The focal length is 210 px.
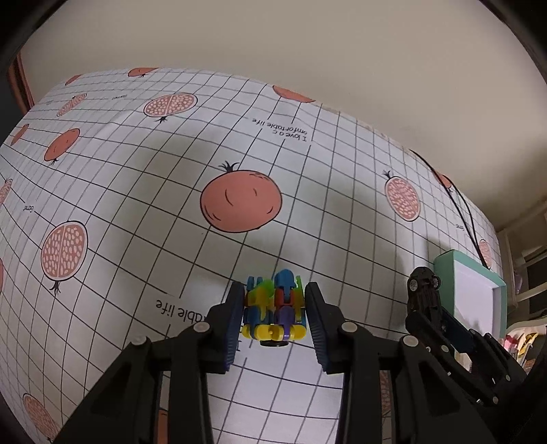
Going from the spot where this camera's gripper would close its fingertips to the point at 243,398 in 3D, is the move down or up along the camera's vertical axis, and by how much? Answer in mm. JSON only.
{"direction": "down", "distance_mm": 80}

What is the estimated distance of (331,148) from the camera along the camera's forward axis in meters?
0.226

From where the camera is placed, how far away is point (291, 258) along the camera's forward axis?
163mm

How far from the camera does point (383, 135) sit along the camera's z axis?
0.878 feet

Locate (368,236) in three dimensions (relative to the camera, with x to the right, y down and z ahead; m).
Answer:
(0.092, 0.001, 0.187)

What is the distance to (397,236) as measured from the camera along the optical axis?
0.645ft

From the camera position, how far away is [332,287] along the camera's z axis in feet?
0.525

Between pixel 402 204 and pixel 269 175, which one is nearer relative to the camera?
pixel 269 175

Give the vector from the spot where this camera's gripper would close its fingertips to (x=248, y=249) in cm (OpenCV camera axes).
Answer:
(-1.8, -2.3, 2.8)

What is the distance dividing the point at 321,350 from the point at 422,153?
39.1 centimetres

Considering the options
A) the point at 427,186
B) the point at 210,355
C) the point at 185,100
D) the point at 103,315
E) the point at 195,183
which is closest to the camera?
the point at 210,355

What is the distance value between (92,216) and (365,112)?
39.4cm

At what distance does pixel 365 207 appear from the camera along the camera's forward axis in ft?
0.659

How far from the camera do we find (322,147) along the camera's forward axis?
0.222 meters

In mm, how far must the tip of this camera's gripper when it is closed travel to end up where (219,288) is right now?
40

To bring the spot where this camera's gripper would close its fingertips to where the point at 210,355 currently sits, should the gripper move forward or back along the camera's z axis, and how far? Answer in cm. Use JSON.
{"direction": "back", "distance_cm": 6.6}

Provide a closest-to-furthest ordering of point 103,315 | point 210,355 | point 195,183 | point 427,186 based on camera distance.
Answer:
point 210,355 < point 103,315 < point 195,183 < point 427,186

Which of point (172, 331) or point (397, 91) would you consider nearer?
point (172, 331)

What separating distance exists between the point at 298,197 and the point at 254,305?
0.114 m

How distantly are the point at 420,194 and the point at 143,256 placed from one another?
1.080 feet

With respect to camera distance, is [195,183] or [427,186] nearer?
[195,183]

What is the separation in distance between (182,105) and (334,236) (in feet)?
0.782

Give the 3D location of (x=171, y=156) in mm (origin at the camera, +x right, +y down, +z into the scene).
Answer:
(-99, -76, 178)

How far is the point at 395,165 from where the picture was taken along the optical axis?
24.6 centimetres

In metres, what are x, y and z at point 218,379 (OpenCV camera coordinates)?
(-0.037, 0.100, 0.117)

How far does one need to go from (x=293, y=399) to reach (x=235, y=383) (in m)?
0.045

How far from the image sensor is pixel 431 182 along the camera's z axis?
25.9 cm
